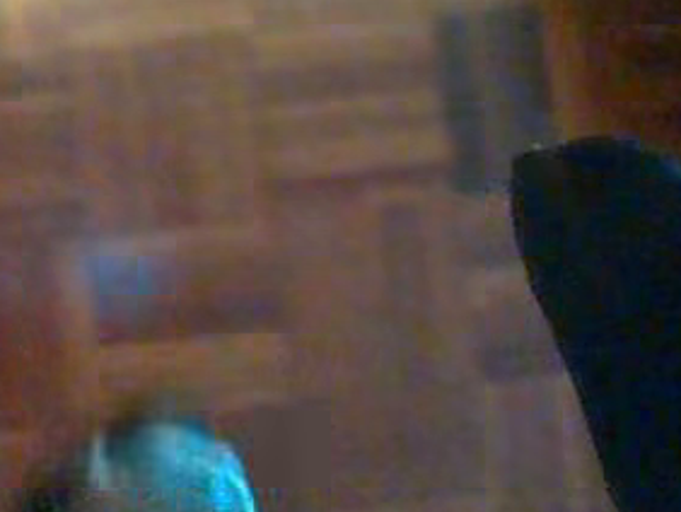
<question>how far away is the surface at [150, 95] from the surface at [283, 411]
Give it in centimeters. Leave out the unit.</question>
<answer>24.0</answer>
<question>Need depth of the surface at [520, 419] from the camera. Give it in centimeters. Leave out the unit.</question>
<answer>73.3</answer>
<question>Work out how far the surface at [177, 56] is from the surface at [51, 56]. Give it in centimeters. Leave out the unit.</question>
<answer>8.9</answer>
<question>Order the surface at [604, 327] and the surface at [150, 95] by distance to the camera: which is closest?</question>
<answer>surface at [604, 327]</answer>
